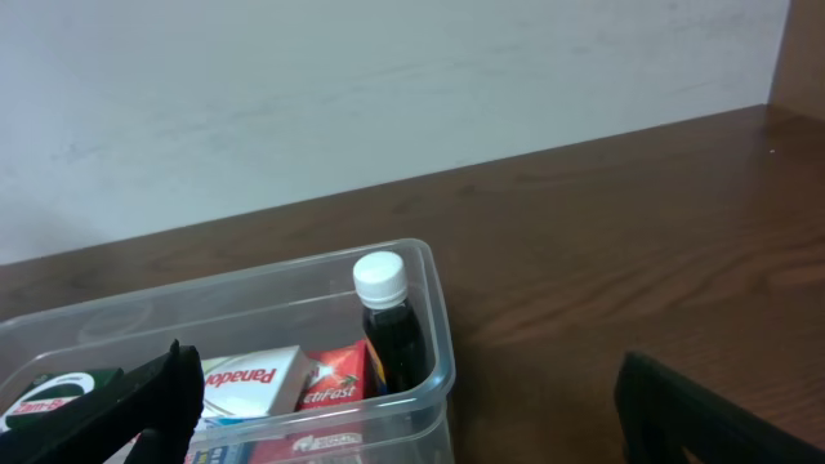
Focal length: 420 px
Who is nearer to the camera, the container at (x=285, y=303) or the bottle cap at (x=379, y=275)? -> bottle cap
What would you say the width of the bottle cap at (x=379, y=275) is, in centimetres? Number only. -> 2.7
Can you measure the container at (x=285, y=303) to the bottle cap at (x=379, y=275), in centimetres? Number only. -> 10.3
